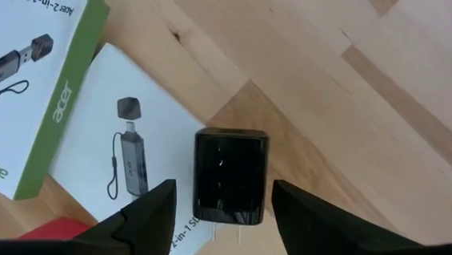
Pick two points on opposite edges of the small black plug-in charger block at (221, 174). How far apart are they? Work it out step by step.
Actual size: about 3.0 cm
Edges: (194, 173), (266, 178)
Size in the image = sqrt((266 - 194)^2 + (178 - 173)^2) = 72 px
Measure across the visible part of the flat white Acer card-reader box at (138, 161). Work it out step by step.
Actual size: about 8.2 cm
Edges: (92, 214), (185, 110)
Size in the image = sqrt((185 - 92)^2 + (214 - 110)^2) = 140 px
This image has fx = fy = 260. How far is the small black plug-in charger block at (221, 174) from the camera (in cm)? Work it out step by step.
Depth = focal length * actual size / size in the image = 260 * 3.0 / 72 = 10.8 cm
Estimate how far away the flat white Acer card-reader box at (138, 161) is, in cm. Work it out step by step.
Depth = focal length * actual size / size in the image = 260 * 8.2 / 140 = 15.2 cm
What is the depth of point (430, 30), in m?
0.136
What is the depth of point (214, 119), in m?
0.154
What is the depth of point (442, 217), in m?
0.143
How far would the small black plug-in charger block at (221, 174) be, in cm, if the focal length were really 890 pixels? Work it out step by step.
Depth = focal length * actual size / size in the image = 890 * 3.0 / 72 = 37.1 cm
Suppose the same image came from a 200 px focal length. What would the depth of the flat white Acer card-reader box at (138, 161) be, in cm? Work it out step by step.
Depth = focal length * actual size / size in the image = 200 * 8.2 / 140 = 11.7 cm
